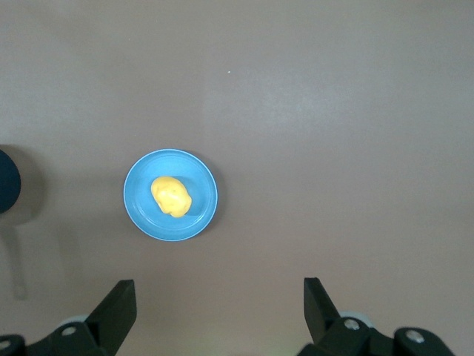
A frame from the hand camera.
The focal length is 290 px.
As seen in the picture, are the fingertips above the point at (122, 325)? yes
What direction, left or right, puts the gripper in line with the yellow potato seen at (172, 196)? left
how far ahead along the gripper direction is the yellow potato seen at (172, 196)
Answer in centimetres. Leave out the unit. 40.8
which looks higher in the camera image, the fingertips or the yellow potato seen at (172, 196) the yellow potato seen at (172, 196)
